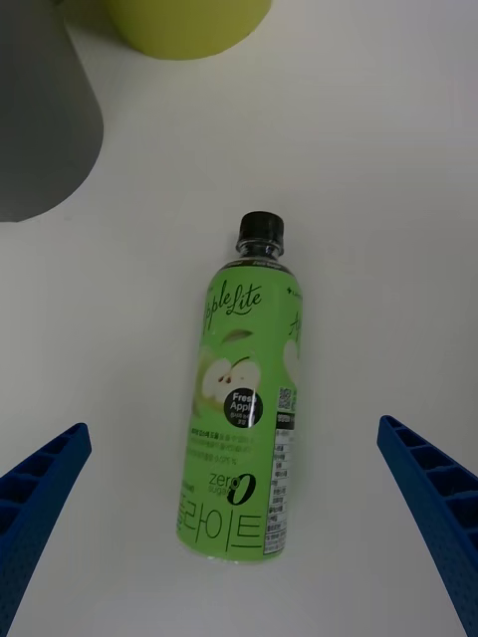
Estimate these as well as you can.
- How much distance separates the camera from point (33, 112)? A rough figure will do.
- ~251 millimeters
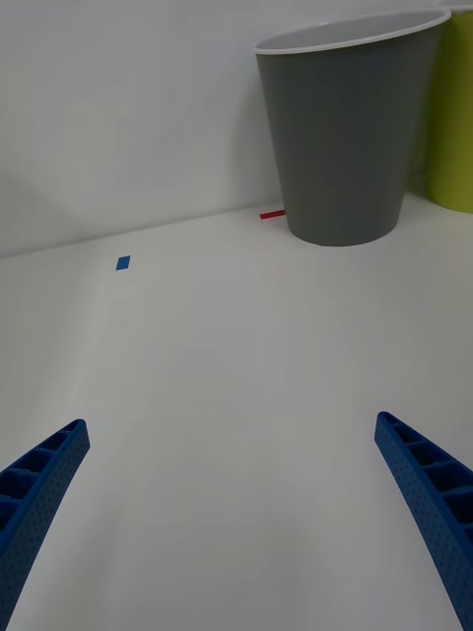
- How much distance separates the camera from point (127, 372)? A rough figure will do.
- ~406 millimeters
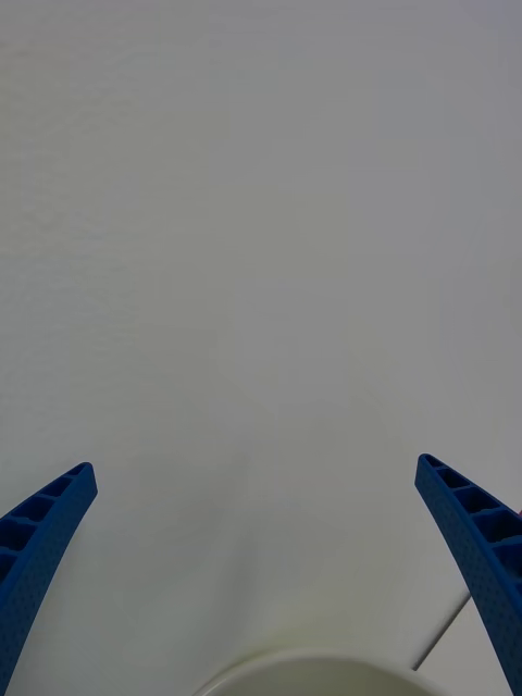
- How much distance separates the camera from point (293, 286)? A rough figure will do.
- ~222 millimeters
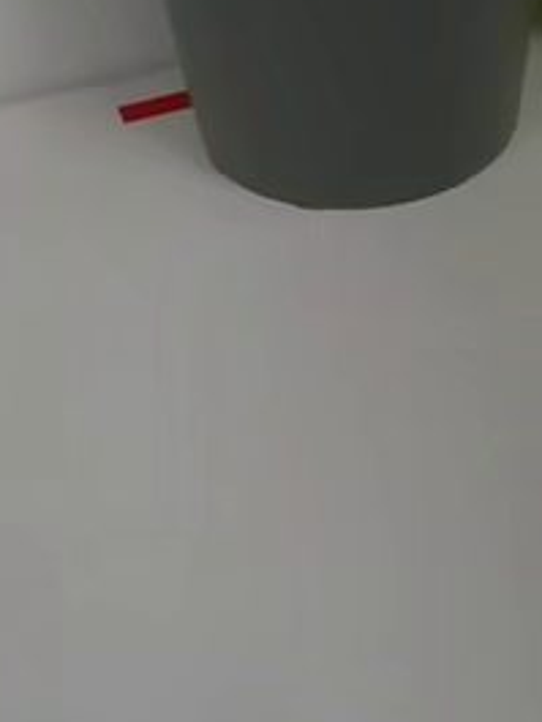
- How much distance separates the camera from point (268, 489)? A rough figure will do.
- ~375 millimeters
